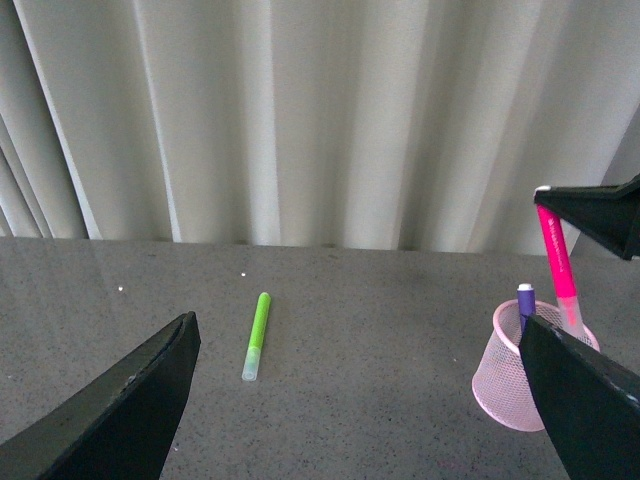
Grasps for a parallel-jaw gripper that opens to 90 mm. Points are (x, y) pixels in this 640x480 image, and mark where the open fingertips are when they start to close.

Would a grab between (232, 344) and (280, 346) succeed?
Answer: Yes

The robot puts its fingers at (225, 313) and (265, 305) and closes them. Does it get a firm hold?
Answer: No

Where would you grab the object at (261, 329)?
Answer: [[244, 330], [274, 331]]

